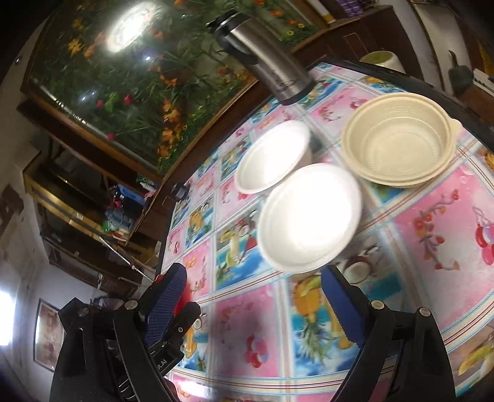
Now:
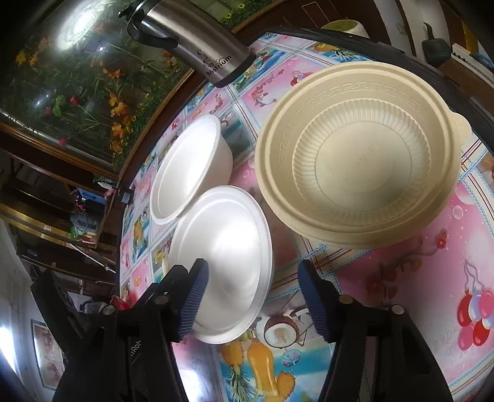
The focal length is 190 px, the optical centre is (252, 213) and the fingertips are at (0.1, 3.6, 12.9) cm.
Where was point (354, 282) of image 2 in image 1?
[405, 224]
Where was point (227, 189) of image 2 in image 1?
[320, 165]
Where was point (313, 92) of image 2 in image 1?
[372, 111]
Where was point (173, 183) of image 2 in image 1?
[254, 171]
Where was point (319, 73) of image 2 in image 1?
[375, 99]
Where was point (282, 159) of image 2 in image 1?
[356, 149]
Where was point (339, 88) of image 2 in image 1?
[387, 110]
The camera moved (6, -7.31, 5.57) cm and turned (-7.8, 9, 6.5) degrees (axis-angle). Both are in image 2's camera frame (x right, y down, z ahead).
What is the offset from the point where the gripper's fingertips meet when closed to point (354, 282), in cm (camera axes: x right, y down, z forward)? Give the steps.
In image 1: (405, 224)
Lens distortion: too large to triangulate
Estimated depth: about 11.0 cm
Right of the camera: about 7.0 cm
Down from the camera: about 4.7 cm
Offset = (right, down, depth) - fingertips = (7.0, 4.7, 11.0) - (0.1, 3.6, 12.9) = (6.9, 1.1, -1.9) cm
Between the fingers? no
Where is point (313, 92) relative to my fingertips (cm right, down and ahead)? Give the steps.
In image 1: (372, 111)
Lens distortion: too large to triangulate
Estimated depth: about 13.3 cm
Right of the camera: about 5.3 cm
Down from the camera: about -10.3 cm
Offset = (right, down, depth) - fingertips = (5.3, -10.3, 13.3) - (0.1, 3.6, 12.9) = (5.2, -13.9, 0.4) cm
Between the fingers? no
